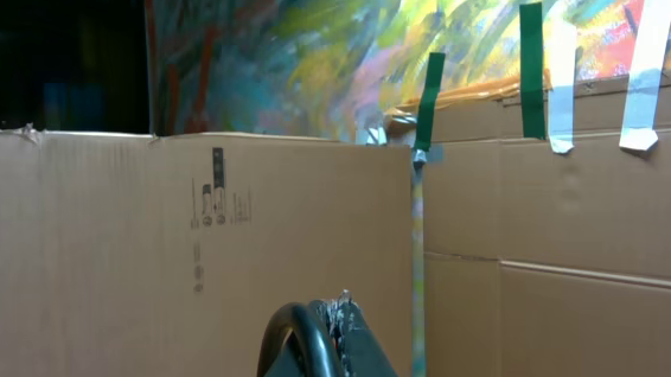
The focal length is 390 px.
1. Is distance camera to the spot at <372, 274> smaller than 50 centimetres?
No.
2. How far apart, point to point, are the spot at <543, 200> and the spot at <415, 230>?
34.2 centimetres.
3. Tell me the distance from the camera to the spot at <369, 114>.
117.8 centimetres.
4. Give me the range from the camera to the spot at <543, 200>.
88.1 centimetres.
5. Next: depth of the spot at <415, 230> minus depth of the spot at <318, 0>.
-18.8 centimetres.
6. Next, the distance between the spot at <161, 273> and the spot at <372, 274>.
51.5 centimetres.
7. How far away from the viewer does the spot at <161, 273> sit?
54.9 centimetres.
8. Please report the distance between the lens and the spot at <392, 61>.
111.4 centimetres.
